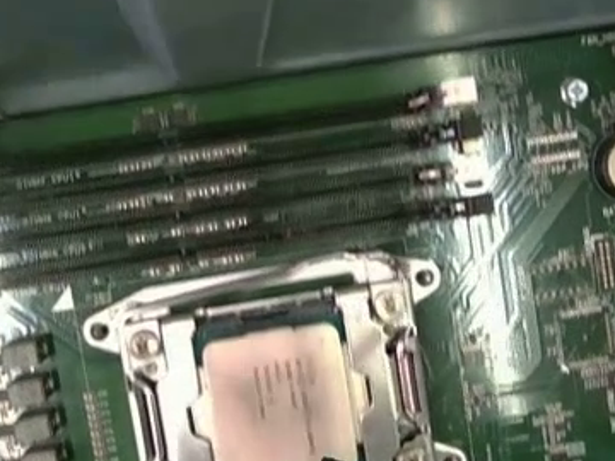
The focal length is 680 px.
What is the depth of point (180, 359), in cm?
18.9
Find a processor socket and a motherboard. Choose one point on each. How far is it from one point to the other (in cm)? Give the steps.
Processor socket: at (269, 371), depth ≈ 18.9 cm
Motherboard: at (33, 350), depth ≈ 18.7 cm
Difference across the image ≈ 6.5 cm
Depth difference = 18.9 - 18.7 = 0.2 cm
Total distance = sqrt(difference across the image^2 + depth difference^2) = sqrt(6.5^2 + 0.2^2) = 6.5 cm
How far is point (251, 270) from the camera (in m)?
0.194
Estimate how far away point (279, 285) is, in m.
0.193
